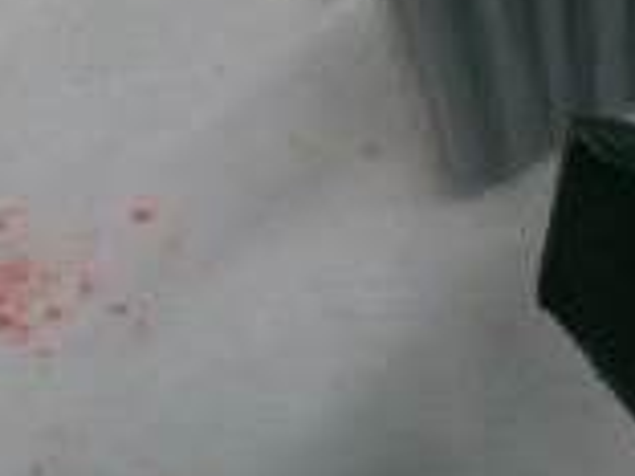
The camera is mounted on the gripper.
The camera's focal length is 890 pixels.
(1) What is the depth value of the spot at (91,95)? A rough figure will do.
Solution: 19 centimetres.
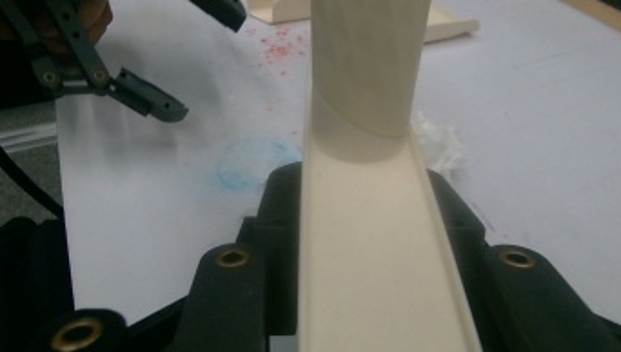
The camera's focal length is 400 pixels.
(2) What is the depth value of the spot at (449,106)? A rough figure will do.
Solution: 29 centimetres.
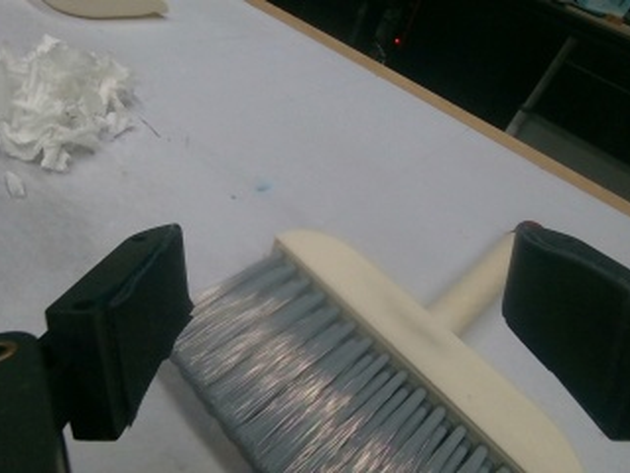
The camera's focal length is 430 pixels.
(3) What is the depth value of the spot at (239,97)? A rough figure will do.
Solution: 35 centimetres.
